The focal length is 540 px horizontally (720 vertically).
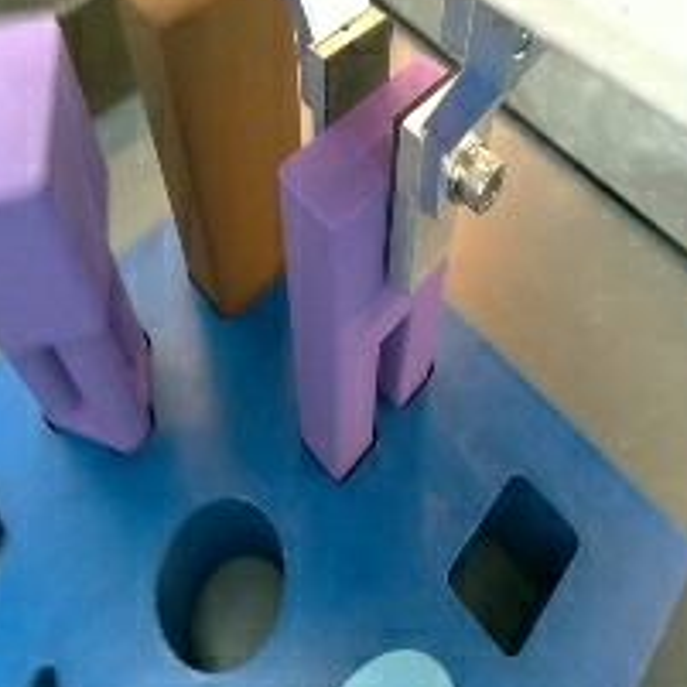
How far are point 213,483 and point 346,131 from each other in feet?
0.35

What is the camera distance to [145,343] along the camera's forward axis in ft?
0.70

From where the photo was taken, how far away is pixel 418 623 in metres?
0.17

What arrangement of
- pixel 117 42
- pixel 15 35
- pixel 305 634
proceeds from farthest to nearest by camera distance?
pixel 117 42 → pixel 305 634 → pixel 15 35

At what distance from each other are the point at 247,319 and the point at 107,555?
0.278 ft

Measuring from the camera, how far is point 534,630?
17.2cm

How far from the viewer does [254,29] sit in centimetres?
16.4

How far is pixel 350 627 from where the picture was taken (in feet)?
0.56

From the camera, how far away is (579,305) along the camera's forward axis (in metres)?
0.29

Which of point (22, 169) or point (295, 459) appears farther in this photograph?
point (295, 459)

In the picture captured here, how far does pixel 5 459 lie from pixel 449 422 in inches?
6.50

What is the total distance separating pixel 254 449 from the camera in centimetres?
19.9

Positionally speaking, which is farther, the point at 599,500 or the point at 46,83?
the point at 599,500

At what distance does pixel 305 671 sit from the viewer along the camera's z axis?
6.56 inches

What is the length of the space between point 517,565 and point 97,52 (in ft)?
1.08

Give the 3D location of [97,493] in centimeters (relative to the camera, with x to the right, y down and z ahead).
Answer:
(-8.8, 4.0, 19.1)

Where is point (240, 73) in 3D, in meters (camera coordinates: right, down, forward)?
(-0.033, -0.064, 0.169)

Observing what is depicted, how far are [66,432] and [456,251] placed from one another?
209mm

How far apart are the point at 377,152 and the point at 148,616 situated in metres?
0.13

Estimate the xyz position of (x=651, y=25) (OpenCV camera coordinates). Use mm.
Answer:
(35, -27, 60)

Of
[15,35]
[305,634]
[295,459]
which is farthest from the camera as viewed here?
[295,459]

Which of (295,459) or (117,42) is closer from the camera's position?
(295,459)

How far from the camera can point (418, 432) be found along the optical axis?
202 millimetres
